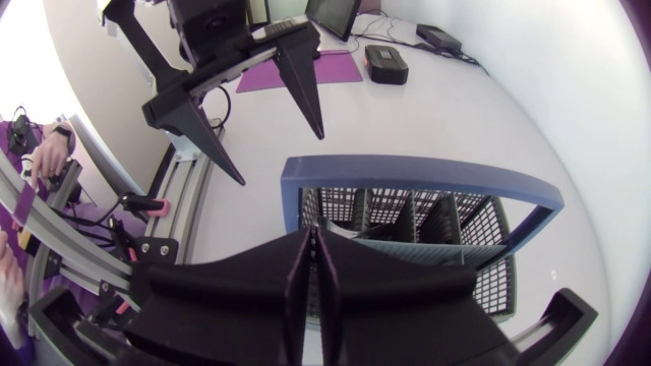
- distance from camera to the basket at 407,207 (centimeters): 23.2
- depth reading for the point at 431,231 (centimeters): 24.8
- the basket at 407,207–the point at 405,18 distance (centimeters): 159.5
